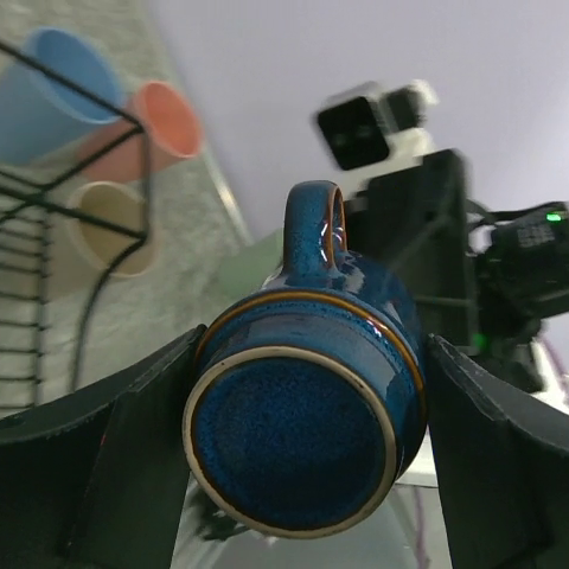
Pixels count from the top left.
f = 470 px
(1) teleop here, will the dark blue mug fit between the pads at 3 cm open?
(A) No (B) Yes
Solution: (A) No
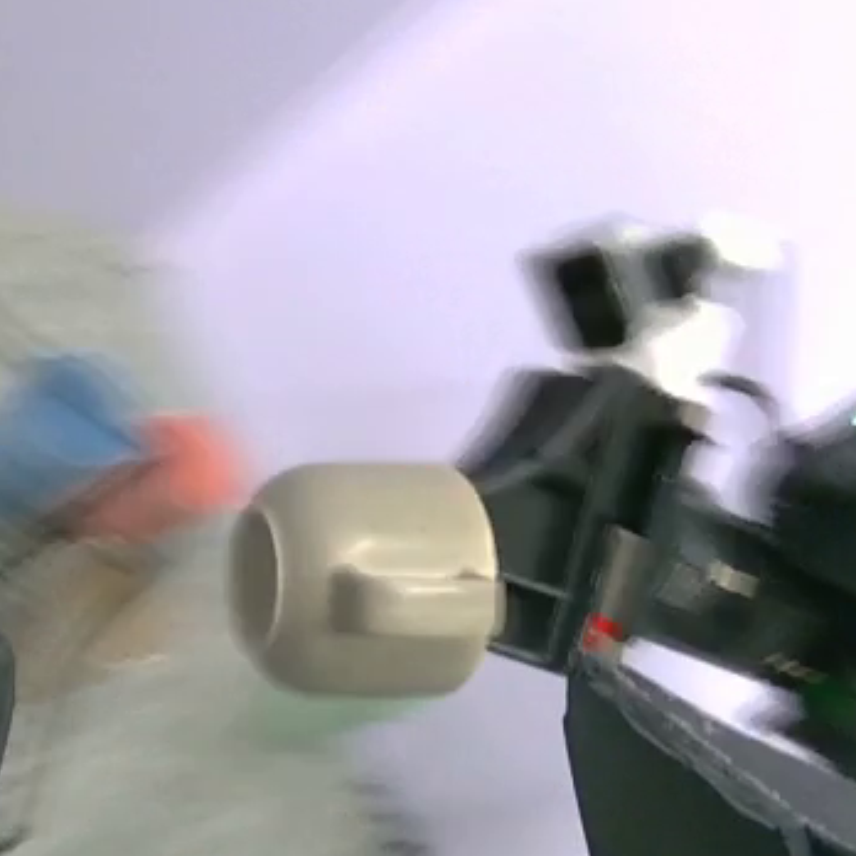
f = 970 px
(2) teleop here, will the tan mug fit between the pads at 20 cm open?
(A) Yes (B) No
Solution: (A) Yes
